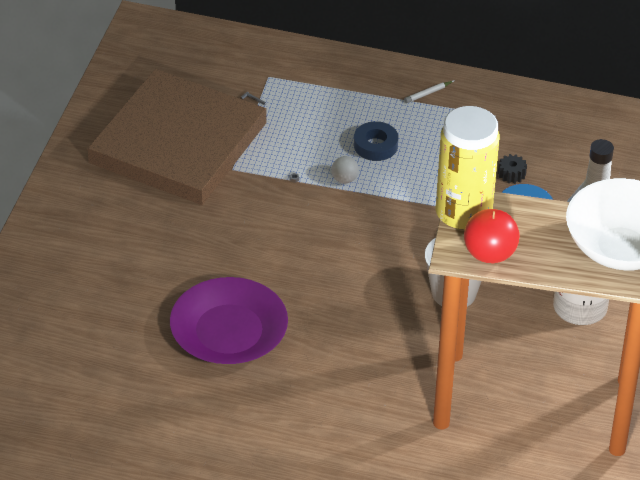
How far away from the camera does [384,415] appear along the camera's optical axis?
10.156 feet

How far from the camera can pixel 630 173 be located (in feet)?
11.25

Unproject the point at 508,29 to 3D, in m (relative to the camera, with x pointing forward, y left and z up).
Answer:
(3.889, -0.314, 0.351)

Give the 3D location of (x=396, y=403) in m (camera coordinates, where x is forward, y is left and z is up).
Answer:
(3.111, -0.102, -0.218)

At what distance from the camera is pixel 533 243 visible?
2.90 meters

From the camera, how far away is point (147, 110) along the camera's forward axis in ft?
11.36

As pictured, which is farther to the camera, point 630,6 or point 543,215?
point 630,6

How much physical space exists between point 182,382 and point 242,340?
108 millimetres

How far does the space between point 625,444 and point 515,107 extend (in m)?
0.68

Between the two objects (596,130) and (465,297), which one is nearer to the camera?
(465,297)

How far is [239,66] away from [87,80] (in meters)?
0.23

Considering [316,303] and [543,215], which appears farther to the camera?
[316,303]

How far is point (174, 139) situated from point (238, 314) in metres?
0.34

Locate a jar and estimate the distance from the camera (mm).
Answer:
(466, 165), 2827 mm

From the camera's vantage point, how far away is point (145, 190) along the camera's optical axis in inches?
133.40

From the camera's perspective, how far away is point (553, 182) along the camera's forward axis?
11.196ft

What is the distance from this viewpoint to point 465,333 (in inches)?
126.01

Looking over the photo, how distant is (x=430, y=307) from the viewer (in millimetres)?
3234

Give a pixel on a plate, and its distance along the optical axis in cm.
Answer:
(228, 320), 320.6 cm
